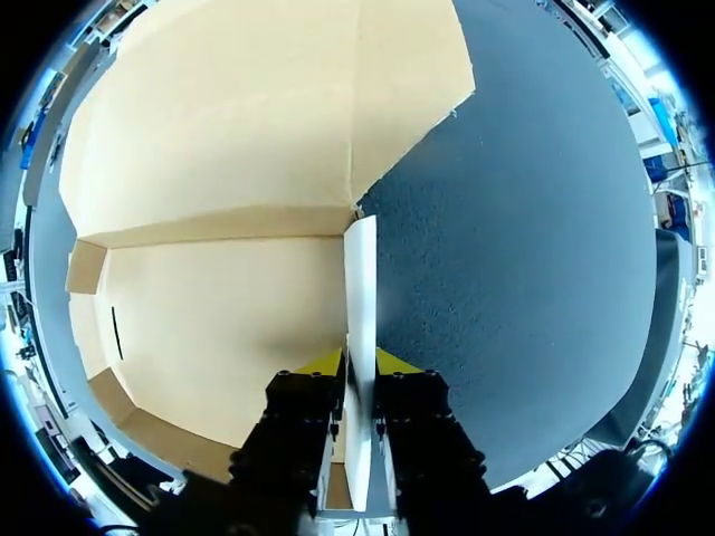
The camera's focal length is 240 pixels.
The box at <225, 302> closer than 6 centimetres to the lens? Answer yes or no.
No

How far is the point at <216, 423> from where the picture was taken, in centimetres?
It's 11.2 centimetres away.

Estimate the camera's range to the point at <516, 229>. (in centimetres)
Somewhere near 11.2 centimetres.

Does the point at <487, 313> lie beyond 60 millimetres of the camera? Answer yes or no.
Yes

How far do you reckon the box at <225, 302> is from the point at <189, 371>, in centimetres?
It comes to 6.1 centimetres.

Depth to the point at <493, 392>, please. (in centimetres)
The camera is 11.6 centimetres from the point at <493, 392>.

